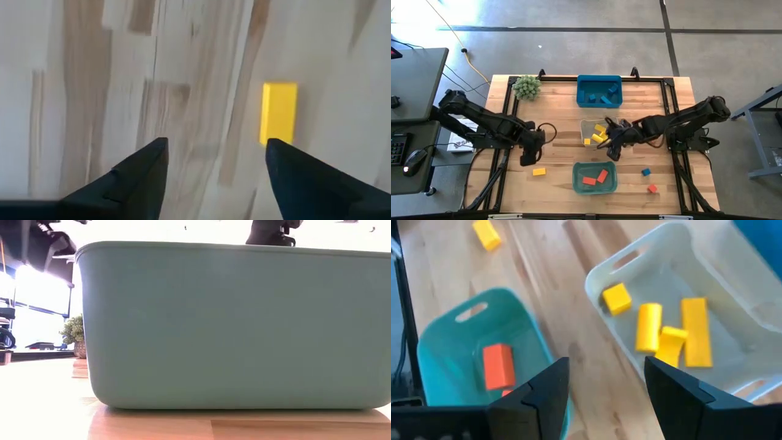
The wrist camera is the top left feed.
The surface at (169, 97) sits 10 inches from the camera.
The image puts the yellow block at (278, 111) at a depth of 10 inches.
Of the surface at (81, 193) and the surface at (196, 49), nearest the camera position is the surface at (81, 193).
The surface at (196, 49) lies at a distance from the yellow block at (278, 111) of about 4 inches.
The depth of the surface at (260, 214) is 11 inches.
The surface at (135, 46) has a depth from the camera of 9 inches.
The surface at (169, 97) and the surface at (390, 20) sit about 9 inches from each other.
